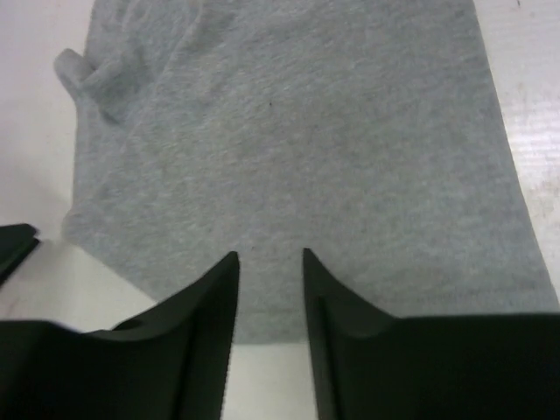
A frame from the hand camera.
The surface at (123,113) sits 30.2 cm from the camera.
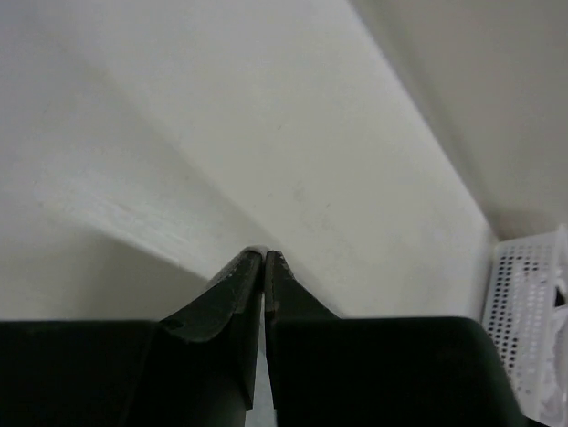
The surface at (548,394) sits 68.0 cm from the camera.
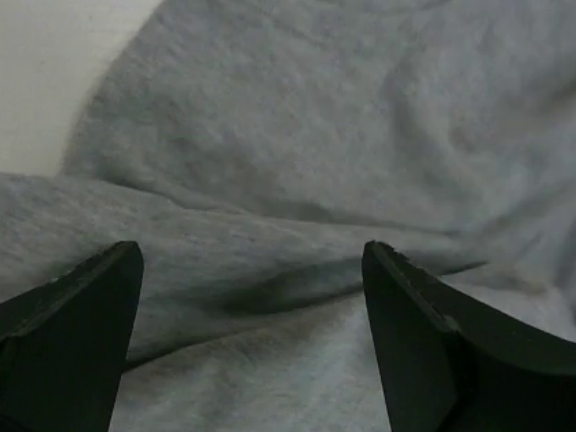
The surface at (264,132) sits 19.5 cm from the camera.
